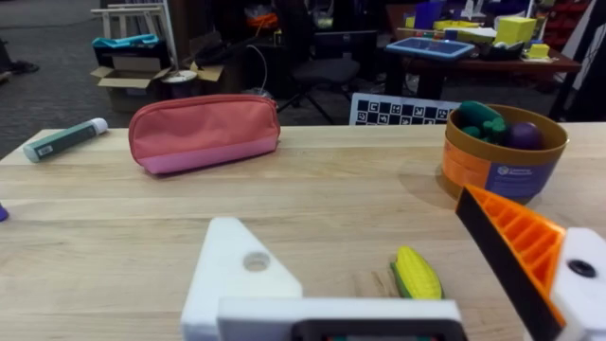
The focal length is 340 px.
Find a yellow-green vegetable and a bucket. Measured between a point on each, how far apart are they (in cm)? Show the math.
Yellow-green vegetable: pixel (416, 273), depth ≈ 33.4 cm
Bucket: pixel (501, 155), depth ≈ 39.9 cm
Gap across the image ≈ 16.8 cm
Depth gap = 39.9 − 33.4 = 6.5 cm
Straight-line distance = √(gap across the image² + depth gap²) = √(16.8² + 6.5²) = 18.0 cm
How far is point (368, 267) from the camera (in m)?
0.378
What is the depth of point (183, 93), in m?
3.005
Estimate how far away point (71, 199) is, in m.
0.483
